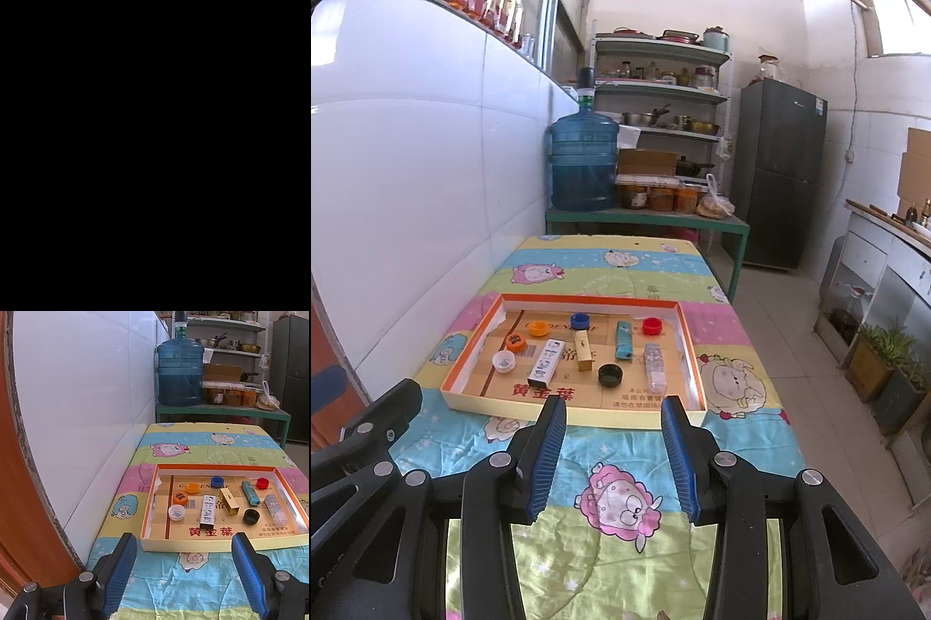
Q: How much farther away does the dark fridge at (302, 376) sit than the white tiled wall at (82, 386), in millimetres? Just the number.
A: 1223
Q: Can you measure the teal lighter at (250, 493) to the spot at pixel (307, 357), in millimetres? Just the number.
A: 2060
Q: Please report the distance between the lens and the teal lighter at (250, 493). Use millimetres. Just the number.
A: 384
